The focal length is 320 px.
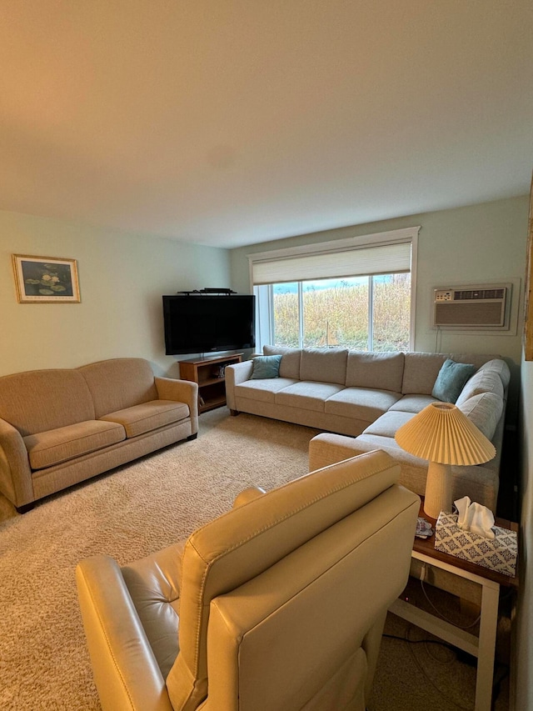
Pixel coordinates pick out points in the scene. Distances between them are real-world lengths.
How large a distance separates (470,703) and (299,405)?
100.0 inches

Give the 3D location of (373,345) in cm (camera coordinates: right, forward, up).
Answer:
(138, 412, 13)

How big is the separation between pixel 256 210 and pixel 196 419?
2298mm

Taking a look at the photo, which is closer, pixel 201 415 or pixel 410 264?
pixel 410 264

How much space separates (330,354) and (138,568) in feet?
10.5

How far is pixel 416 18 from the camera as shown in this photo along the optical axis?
1.09 metres

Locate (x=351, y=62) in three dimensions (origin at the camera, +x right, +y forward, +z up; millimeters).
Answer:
(343, 1280, 1177)

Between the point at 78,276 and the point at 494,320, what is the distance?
4318mm

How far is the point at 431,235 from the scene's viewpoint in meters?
3.50

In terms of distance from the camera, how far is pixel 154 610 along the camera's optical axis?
3.57 ft

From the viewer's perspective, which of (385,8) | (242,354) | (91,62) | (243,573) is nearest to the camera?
(243,573)

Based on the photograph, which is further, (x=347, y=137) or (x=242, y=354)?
(x=242, y=354)

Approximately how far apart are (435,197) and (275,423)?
2925mm

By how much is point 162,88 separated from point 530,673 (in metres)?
2.26

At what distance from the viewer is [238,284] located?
5254 millimetres

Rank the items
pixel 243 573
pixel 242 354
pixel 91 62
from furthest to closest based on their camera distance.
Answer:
pixel 242 354 > pixel 91 62 > pixel 243 573

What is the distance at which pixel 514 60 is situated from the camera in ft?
4.23

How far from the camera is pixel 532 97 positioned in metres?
1.51

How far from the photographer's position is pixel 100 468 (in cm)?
276

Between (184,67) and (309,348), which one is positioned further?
(309,348)

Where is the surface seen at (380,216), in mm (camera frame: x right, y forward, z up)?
(1269, 3559, 1552)

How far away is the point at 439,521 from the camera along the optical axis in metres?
1.26

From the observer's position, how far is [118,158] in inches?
79.4
